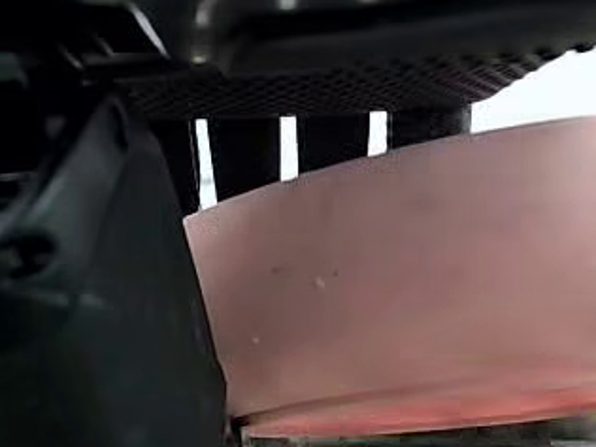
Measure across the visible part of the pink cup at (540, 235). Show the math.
True size ≈ 5.2 cm
Endpoints: (526, 127), (564, 413)
Size in the image = √((564 − 526)² + (413 − 127)²) = 289 px
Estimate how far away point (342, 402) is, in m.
0.101
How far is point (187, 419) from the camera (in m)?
0.066
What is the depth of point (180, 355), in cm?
6.7
